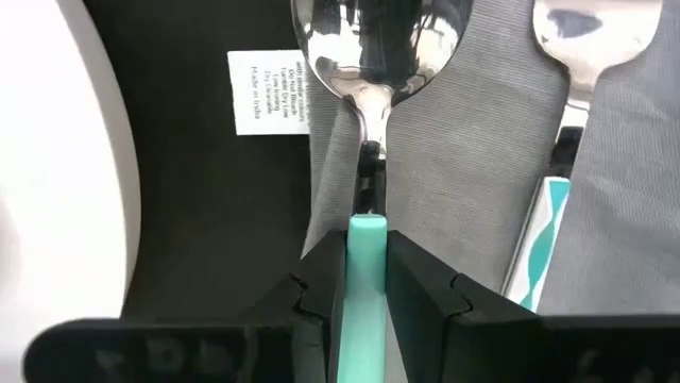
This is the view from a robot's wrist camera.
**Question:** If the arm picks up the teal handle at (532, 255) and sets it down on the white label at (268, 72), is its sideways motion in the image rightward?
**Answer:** No.

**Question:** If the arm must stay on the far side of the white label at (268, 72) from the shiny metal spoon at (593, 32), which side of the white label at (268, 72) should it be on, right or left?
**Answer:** Left.

